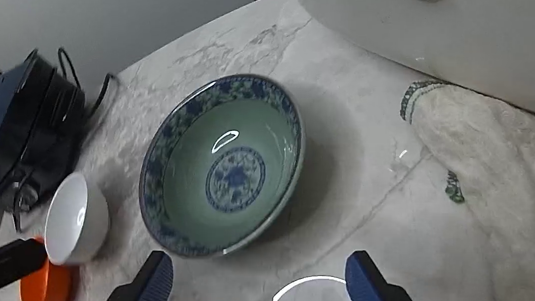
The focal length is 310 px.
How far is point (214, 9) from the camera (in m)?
0.765
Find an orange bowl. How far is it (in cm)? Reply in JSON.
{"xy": [36, 288], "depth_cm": 34.1}
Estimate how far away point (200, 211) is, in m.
0.258
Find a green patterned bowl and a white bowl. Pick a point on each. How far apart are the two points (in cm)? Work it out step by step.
Green patterned bowl: at (223, 161), depth ≈ 27.3 cm
White bowl: at (84, 230), depth ≈ 27.9 cm
Offset across the image ≈ 16.5 cm
Depth offset = 27.9 - 27.3 = 0.6 cm
Straight-line distance = √(offset across the image² + depth offset²) = √(16.5² + 0.6²) = 16.5 cm
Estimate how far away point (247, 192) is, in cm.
24.9
